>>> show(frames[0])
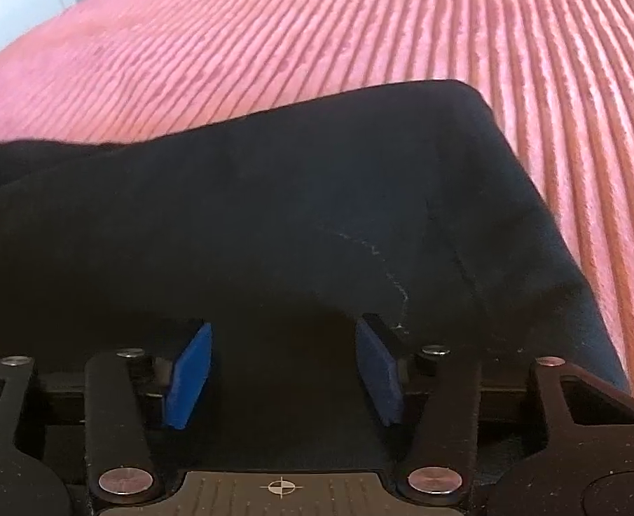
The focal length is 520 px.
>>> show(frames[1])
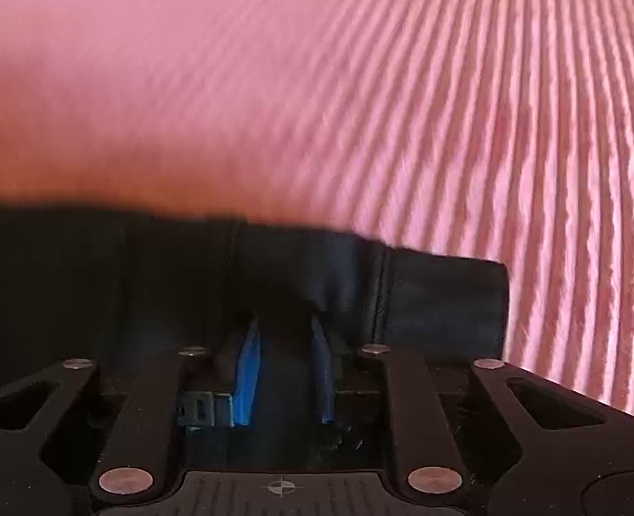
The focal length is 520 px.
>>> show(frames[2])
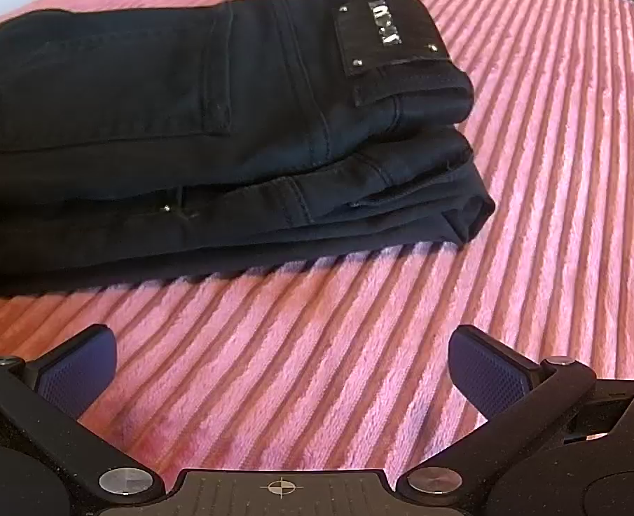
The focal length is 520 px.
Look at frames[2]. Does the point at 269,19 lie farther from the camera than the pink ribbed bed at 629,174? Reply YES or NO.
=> YES
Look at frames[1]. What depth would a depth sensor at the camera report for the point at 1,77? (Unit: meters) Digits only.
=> 0.364
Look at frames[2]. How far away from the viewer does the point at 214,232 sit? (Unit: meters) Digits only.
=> 0.251
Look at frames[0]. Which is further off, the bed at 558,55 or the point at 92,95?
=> point at 92,95
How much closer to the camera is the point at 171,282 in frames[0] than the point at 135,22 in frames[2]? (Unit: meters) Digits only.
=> 0.212
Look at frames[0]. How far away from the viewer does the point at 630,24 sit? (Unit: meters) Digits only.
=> 0.298
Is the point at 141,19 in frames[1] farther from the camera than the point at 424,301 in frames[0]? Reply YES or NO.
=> YES
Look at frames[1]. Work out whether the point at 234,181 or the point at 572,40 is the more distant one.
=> point at 572,40
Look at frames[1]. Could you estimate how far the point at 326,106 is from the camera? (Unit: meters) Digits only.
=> 0.318
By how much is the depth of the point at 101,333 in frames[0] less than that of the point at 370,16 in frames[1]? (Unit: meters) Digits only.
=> 0.229
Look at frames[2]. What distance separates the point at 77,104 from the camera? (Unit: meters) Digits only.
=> 0.295
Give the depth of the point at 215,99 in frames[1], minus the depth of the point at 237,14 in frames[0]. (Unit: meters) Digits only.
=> -0.101
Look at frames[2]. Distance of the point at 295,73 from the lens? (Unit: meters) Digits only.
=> 0.309
